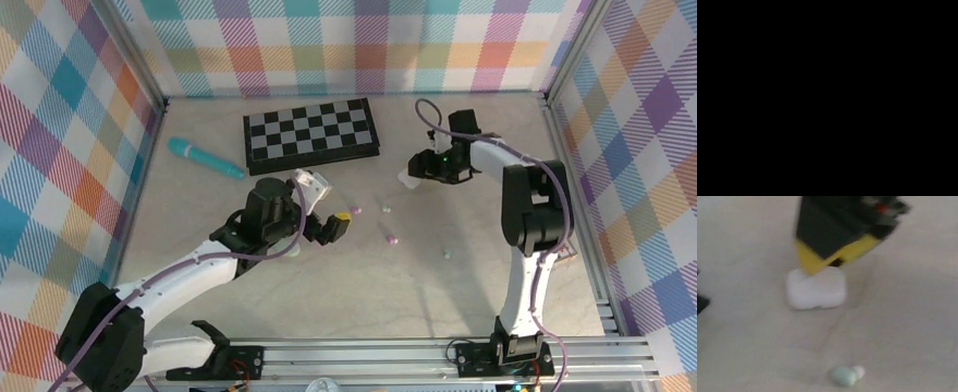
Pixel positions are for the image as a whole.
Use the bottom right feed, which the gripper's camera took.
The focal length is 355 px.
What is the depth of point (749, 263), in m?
0.409
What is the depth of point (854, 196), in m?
0.288
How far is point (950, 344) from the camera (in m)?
0.329
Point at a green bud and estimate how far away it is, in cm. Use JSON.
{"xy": [845, 377], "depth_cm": 29.7}
